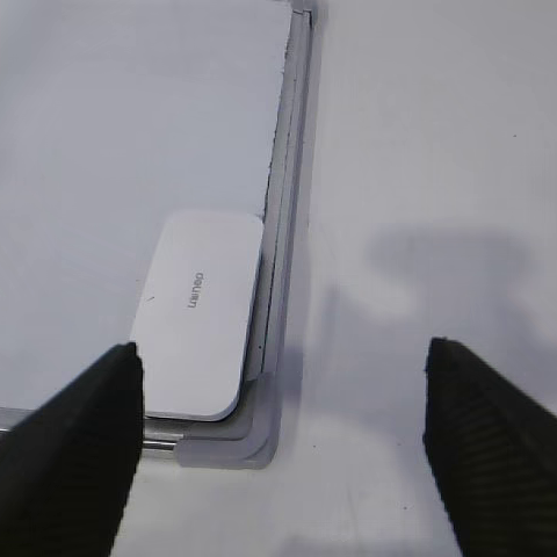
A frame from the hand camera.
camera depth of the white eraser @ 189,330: 29.7 cm
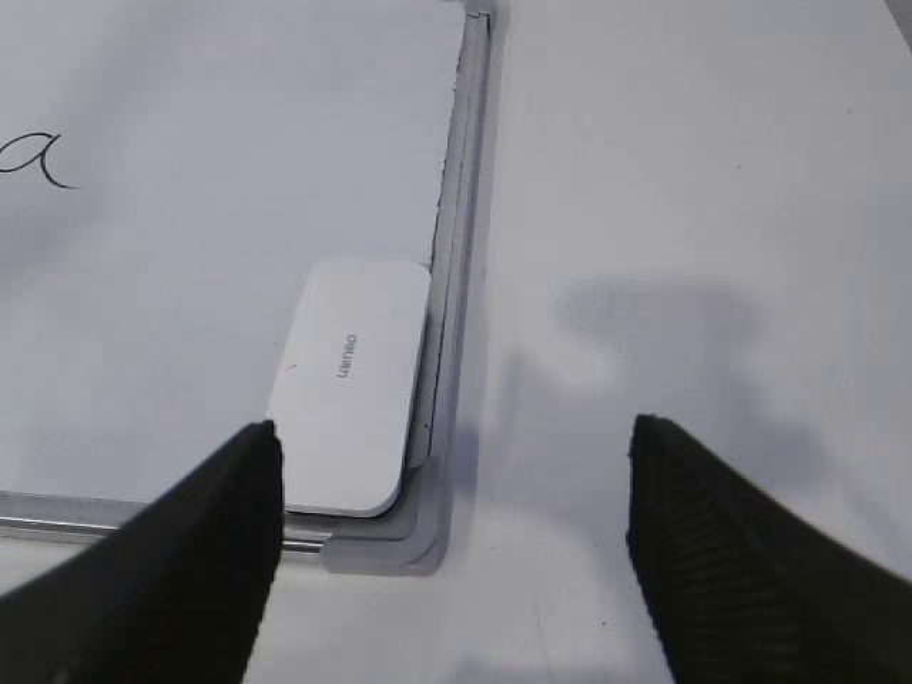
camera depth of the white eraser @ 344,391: 30.1 cm
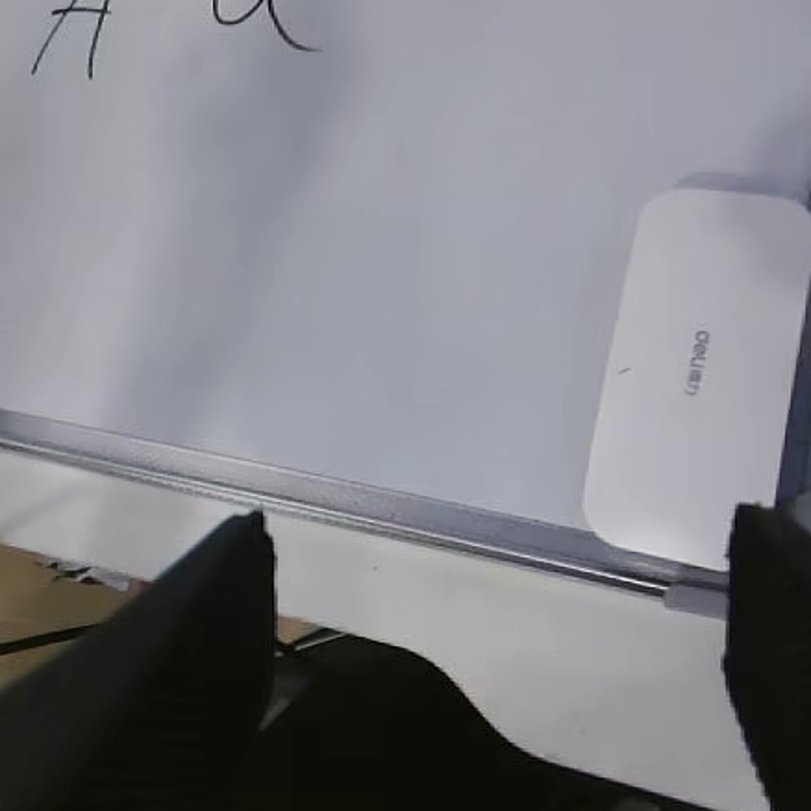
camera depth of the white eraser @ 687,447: 30.3 cm
